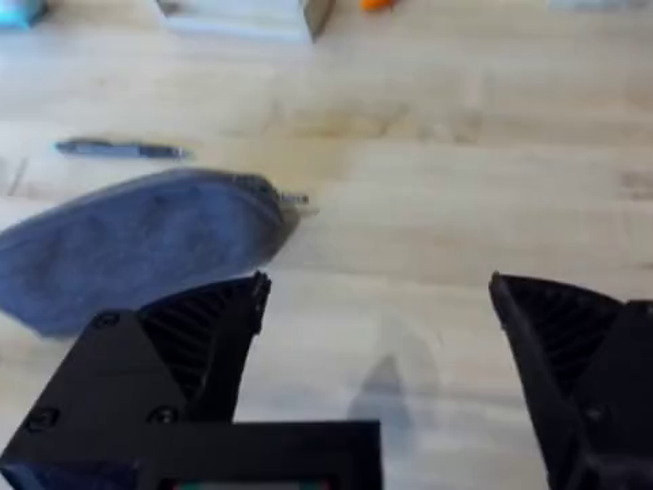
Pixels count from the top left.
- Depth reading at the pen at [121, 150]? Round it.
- ~51 centimeters.
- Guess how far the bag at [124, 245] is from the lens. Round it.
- ~39 centimeters.
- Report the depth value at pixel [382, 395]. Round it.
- ~37 centimeters.
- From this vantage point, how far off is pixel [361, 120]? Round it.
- ~47 centimeters.
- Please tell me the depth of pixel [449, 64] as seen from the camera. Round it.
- ~48 centimeters.
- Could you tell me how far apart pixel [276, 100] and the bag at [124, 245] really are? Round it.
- ~21 centimeters.
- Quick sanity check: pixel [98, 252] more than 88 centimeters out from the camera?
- No.
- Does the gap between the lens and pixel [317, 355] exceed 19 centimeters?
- Yes.
